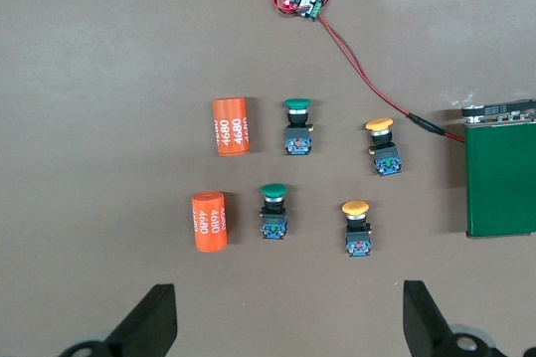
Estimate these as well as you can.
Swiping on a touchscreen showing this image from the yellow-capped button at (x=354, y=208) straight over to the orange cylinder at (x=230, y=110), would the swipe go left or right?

Left.

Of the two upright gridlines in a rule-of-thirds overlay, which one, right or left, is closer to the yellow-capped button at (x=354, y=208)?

Right.

